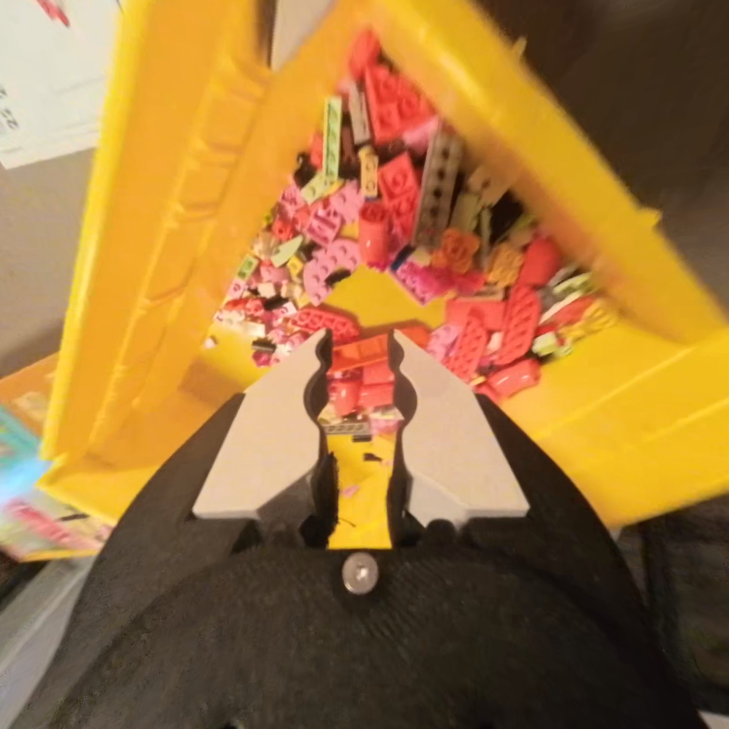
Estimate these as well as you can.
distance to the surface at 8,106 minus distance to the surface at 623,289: 3.0 centimeters.
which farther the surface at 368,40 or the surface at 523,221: The surface at 523,221.
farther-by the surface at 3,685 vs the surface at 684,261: 177.0 centimeters.
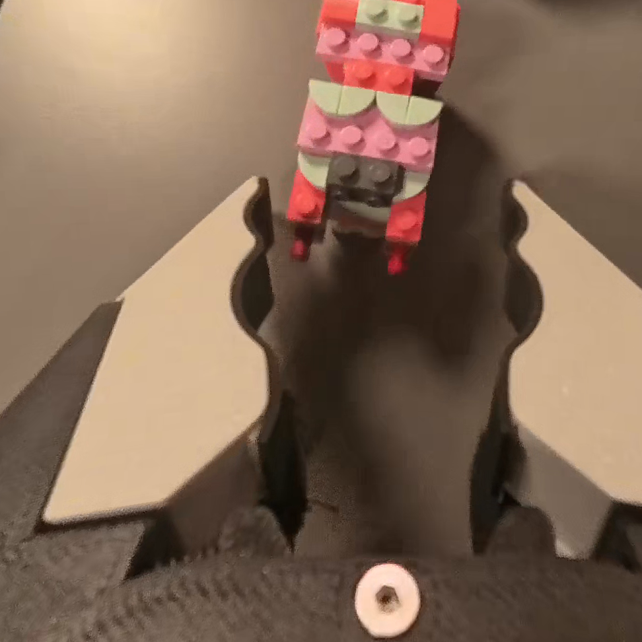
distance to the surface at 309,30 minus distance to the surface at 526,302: 6.5 centimeters.
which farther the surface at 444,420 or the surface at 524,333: The surface at 444,420.
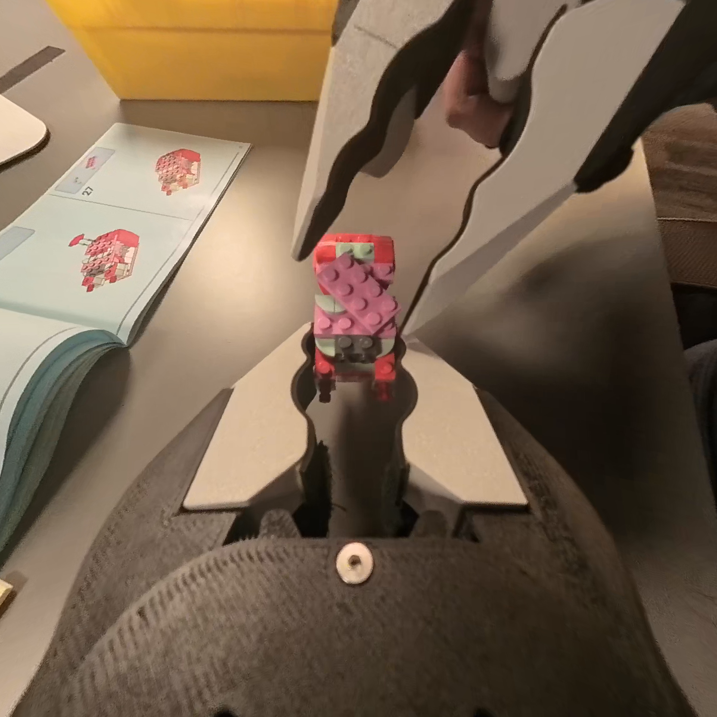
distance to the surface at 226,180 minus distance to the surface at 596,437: 7.7 centimeters.
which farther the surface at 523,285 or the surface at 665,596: The surface at 523,285.
